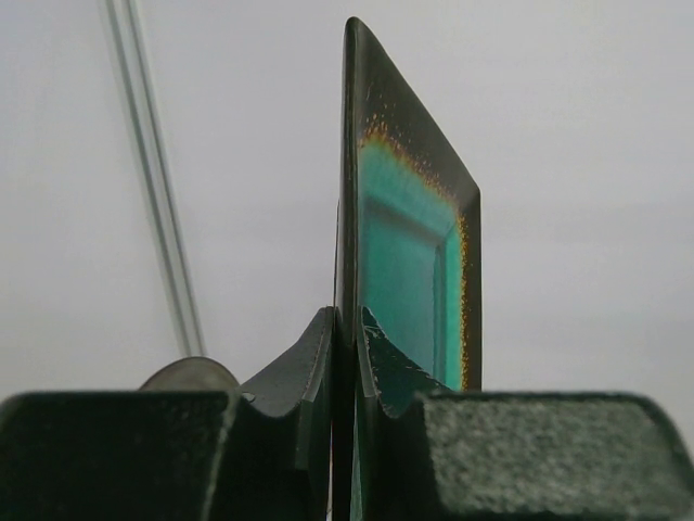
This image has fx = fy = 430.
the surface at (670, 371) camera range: 23.2 inches
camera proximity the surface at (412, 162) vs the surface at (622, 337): the surface at (412, 162)
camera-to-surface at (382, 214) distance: 5.9 inches
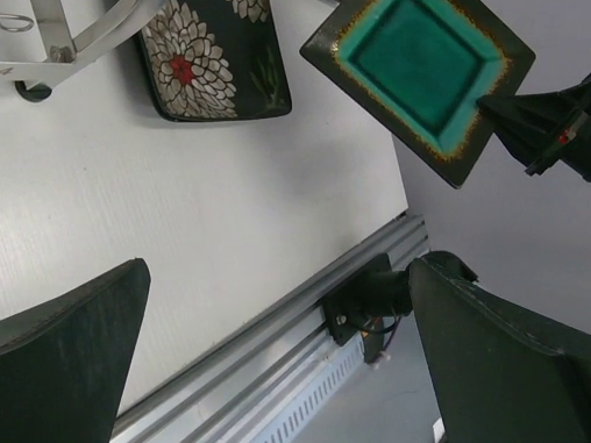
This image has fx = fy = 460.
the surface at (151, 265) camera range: 15.3 inches
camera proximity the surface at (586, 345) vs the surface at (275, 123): the surface at (586, 345)
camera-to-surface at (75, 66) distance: 11.2 inches
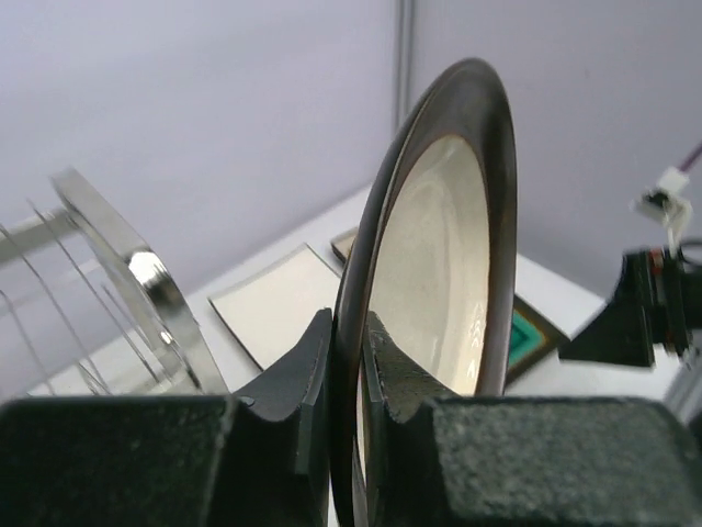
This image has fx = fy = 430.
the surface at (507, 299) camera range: 10.7 inches
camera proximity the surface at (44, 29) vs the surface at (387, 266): the surface at (387, 266)
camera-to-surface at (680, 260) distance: 14.2 inches
